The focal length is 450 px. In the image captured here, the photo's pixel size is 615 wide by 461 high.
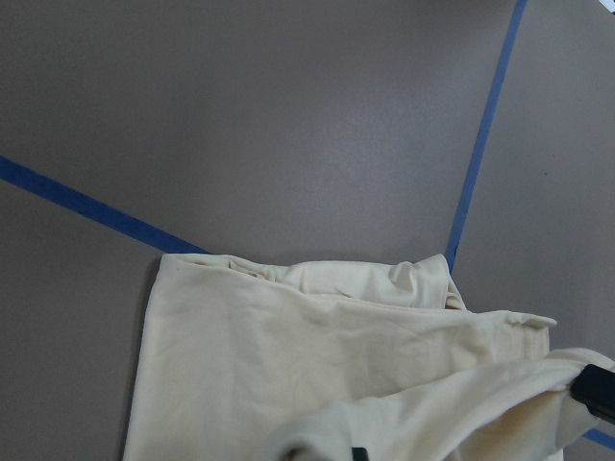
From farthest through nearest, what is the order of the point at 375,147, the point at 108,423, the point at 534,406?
the point at 375,147 > the point at 534,406 > the point at 108,423

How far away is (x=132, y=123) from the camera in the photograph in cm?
24.3

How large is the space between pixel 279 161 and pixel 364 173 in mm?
62

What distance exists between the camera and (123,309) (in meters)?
0.229

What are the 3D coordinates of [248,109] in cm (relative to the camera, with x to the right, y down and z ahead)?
(-3.6, -7.6, 27.3)

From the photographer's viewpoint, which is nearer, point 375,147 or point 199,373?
point 199,373

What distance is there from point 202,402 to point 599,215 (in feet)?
1.234

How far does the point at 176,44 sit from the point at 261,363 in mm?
188

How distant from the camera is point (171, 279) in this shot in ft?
0.766

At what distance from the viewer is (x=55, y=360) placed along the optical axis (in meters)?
0.214

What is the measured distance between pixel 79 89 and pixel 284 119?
0.381ft

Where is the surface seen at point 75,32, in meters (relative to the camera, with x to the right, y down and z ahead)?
(-0.124, -0.107, 0.237)

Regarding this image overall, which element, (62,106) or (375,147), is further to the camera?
(375,147)

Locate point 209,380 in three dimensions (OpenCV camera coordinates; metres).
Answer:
(-0.051, 0.078, 0.235)

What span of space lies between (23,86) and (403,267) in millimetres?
237

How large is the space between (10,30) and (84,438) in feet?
0.676

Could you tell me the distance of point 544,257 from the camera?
14.39 inches

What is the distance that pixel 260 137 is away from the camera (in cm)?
27.4

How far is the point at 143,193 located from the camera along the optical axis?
0.241 meters

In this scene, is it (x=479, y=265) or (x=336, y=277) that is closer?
(x=336, y=277)

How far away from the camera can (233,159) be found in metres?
0.265

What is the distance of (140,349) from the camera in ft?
0.750

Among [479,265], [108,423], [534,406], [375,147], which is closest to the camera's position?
[108,423]
